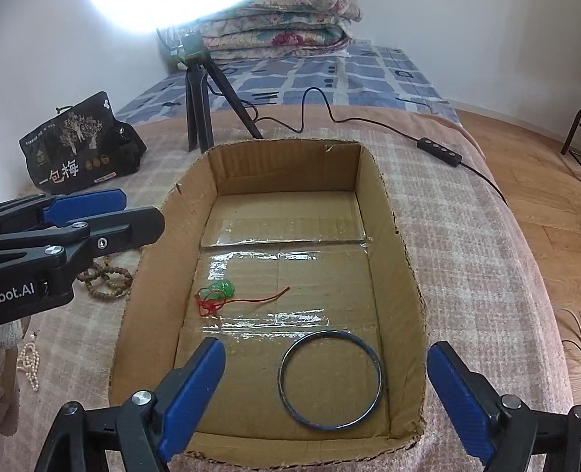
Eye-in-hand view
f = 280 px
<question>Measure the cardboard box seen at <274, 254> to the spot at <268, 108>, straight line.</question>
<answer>36.7 cm.</answer>
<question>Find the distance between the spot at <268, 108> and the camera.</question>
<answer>50.6 cm.</answer>
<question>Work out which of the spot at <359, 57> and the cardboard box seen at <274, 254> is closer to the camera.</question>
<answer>The cardboard box seen at <274, 254>.</answer>
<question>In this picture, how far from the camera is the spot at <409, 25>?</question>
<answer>109.2 cm.</answer>
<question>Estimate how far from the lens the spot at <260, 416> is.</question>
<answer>16.0 cm.</answer>
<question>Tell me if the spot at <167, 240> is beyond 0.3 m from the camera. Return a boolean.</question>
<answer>False</answer>
